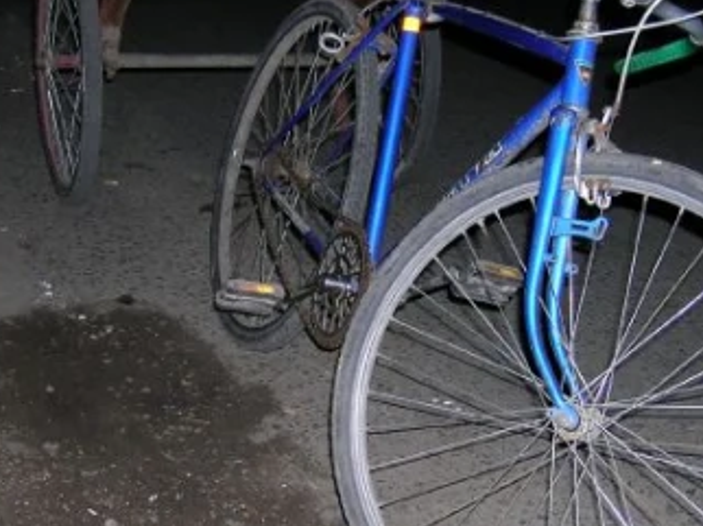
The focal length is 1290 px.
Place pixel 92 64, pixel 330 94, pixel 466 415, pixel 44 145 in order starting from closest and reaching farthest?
pixel 466 415, pixel 330 94, pixel 92 64, pixel 44 145

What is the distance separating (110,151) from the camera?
5.67 metres

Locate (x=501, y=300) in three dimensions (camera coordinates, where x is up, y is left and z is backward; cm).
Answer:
(-9, -38, -325)

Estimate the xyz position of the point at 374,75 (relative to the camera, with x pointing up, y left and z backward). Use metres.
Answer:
(0.48, -0.06, -3.27)

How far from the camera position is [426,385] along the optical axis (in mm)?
3630

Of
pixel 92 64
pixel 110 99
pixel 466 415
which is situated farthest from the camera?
pixel 110 99

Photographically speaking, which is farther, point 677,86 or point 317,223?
point 677,86

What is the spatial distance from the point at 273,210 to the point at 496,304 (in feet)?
2.77

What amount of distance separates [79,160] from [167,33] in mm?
3395

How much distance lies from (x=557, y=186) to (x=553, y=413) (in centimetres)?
45

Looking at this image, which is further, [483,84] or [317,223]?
[483,84]

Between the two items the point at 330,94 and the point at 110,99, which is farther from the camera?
the point at 110,99

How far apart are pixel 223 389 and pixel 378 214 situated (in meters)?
0.85

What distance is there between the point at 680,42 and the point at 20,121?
3.97 m

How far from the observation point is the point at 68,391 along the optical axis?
12.0 feet

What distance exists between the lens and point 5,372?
3745mm

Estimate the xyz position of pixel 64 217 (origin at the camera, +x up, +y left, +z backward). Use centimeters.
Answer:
(17, 108, -489)

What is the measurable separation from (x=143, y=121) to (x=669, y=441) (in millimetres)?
3331

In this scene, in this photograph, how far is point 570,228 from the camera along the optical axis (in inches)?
98.1

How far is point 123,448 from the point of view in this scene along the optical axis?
11.2 ft

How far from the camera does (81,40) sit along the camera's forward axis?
4479 millimetres

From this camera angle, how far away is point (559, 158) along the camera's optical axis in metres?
2.45

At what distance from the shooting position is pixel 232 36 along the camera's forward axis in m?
7.99
